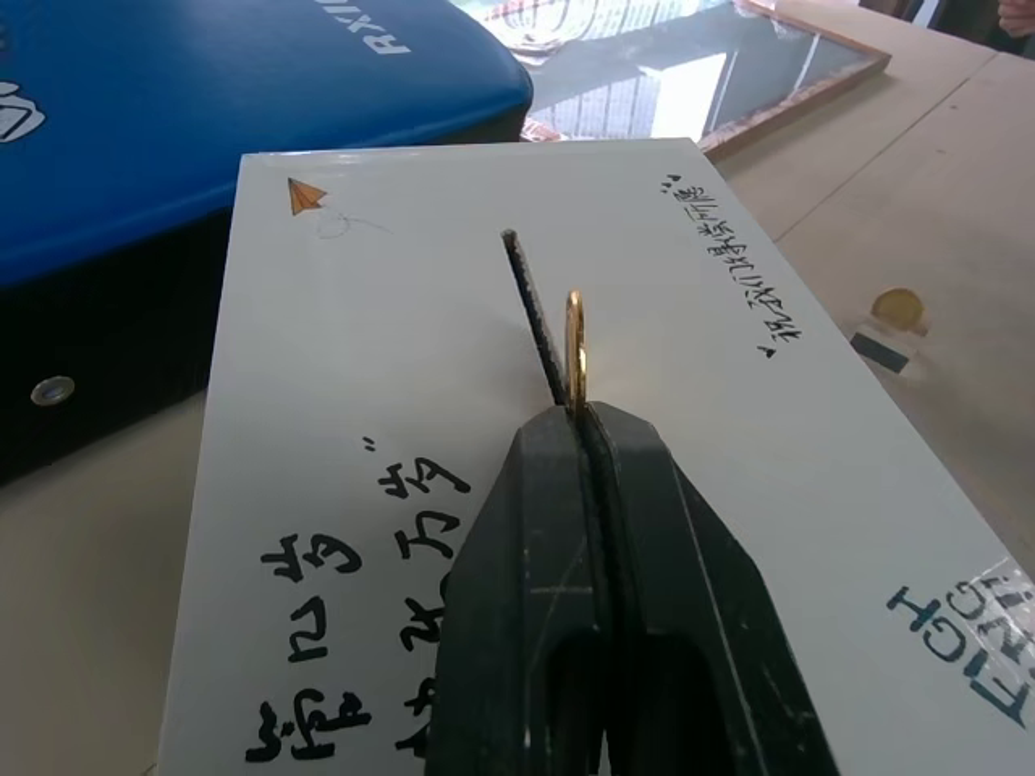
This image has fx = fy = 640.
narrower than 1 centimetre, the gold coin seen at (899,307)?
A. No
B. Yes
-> A
